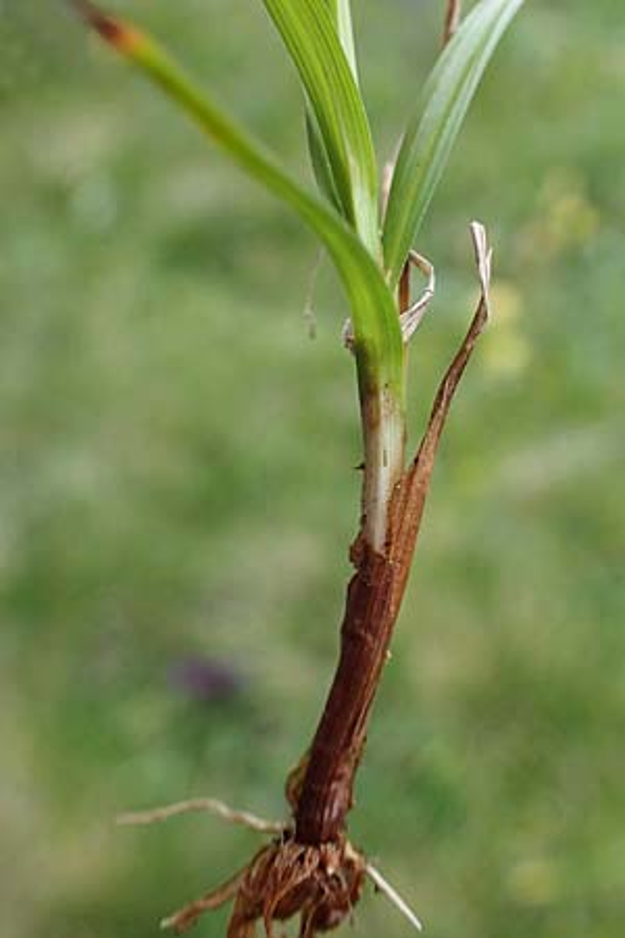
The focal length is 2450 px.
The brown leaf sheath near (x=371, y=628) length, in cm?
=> I'd say 4.7 centimeters.
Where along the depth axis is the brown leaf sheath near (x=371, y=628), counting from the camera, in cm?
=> Depth: 19.4 centimeters.
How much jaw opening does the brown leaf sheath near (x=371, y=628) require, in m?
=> 0.003 meters
